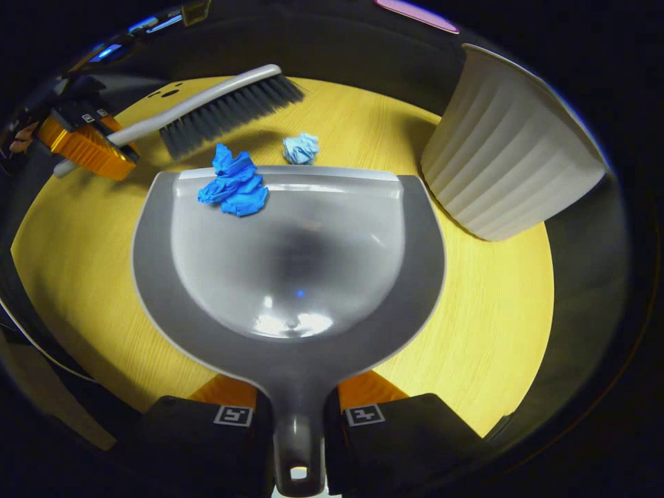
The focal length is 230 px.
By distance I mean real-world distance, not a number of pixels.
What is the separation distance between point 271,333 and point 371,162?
24.2 cm

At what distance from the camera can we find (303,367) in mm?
103

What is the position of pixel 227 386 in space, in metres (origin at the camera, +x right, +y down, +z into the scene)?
(-0.046, 0.075, 0.078)

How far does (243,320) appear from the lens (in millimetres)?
131

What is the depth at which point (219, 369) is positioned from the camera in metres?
0.08

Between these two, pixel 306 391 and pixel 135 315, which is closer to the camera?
pixel 306 391

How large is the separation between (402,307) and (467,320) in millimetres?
118

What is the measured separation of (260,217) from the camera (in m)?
0.15

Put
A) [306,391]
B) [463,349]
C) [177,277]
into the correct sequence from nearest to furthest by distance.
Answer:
[306,391] < [177,277] < [463,349]

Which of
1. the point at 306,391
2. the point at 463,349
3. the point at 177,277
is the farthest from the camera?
the point at 463,349

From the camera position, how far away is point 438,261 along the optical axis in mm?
134

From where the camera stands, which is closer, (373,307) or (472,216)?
(373,307)

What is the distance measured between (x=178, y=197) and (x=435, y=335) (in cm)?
26.5

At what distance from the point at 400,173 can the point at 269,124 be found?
199mm

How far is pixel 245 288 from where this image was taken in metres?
0.14

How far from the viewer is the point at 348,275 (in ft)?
0.51

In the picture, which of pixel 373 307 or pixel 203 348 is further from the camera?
pixel 373 307

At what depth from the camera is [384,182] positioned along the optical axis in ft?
0.55

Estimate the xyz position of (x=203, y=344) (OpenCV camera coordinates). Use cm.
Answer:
(-6.8, 6.0, 9.5)

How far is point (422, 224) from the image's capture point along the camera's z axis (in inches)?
6.11

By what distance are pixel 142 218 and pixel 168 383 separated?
15.5 centimetres

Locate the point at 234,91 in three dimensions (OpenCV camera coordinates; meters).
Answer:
(-0.073, -0.152, 0.126)
